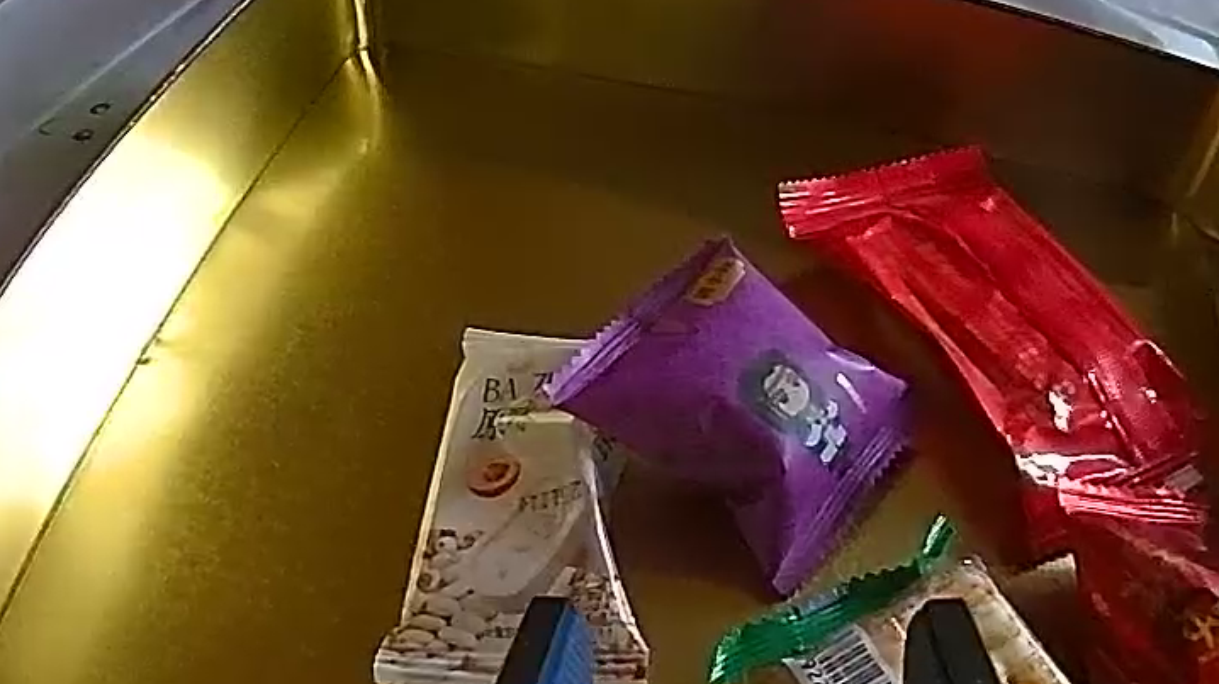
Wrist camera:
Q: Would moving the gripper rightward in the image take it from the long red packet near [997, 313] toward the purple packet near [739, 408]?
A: No
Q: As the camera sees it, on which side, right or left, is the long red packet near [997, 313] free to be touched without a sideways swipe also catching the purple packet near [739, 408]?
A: Right
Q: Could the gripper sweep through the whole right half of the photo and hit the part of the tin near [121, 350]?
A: No
